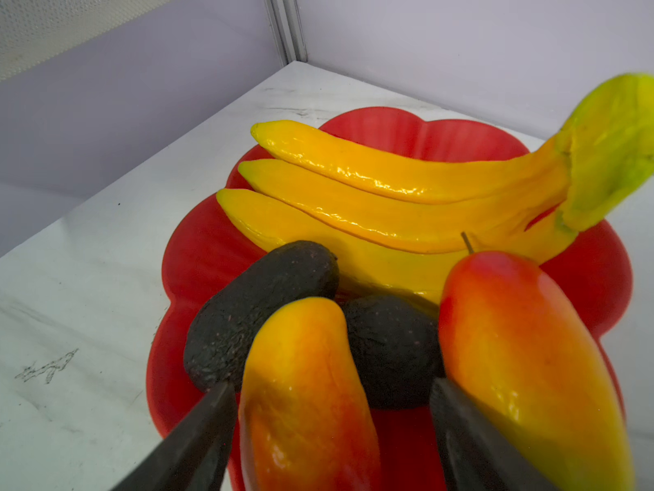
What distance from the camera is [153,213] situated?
0.29 metres

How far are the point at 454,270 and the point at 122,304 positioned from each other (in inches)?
10.18

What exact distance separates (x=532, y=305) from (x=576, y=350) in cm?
1.5

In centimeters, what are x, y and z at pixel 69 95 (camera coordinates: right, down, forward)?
(-29.3, -16.0, 31.2)

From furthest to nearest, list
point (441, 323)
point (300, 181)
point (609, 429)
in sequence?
point (300, 181) > point (441, 323) > point (609, 429)

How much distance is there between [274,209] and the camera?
0.617ft

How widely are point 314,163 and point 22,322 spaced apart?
0.29m

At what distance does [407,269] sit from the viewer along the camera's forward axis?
16.1 cm

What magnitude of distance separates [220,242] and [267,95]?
262 mm

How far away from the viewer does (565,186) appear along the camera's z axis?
0.10 m

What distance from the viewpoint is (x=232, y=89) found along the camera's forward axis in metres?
0.43

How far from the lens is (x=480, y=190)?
0.518 ft

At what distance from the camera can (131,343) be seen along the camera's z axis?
0.21 m

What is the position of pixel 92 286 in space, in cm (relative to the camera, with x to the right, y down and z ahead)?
(-21.2, 3.4, 25.3)

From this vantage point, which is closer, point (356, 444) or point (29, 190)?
point (356, 444)

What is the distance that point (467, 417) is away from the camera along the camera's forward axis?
0.07m

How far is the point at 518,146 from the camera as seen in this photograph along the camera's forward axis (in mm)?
177

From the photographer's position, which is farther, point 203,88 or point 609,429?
point 203,88

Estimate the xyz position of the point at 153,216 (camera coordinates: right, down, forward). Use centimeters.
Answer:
(-18.2, -2.9, 29.0)

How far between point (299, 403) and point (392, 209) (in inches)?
4.99

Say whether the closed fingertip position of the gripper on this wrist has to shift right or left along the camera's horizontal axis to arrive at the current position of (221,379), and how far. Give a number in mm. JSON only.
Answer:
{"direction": "left", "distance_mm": 51}

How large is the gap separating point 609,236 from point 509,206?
52 millimetres

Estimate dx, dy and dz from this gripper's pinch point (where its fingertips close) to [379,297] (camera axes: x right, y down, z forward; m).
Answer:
(0.027, -0.023, 0.049)

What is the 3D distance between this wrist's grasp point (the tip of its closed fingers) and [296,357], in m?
0.02

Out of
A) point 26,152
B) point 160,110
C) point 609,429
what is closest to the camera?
point 609,429

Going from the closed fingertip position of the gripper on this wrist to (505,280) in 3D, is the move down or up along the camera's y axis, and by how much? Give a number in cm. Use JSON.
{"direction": "up", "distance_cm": 3.6}
